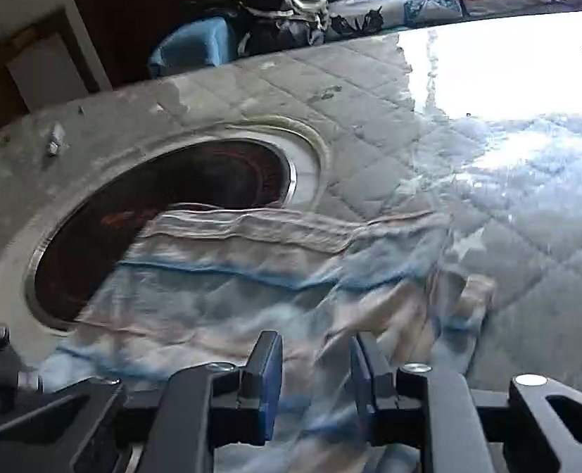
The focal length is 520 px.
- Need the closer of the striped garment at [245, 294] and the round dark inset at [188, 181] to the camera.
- The striped garment
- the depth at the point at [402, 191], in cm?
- 32.0 centimetres
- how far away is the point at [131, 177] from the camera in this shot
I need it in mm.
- 486 millimetres
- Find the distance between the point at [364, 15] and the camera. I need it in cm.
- 165.2 centimetres
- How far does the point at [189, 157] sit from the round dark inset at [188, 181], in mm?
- 47 millimetres
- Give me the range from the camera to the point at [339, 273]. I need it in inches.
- 9.0 inches
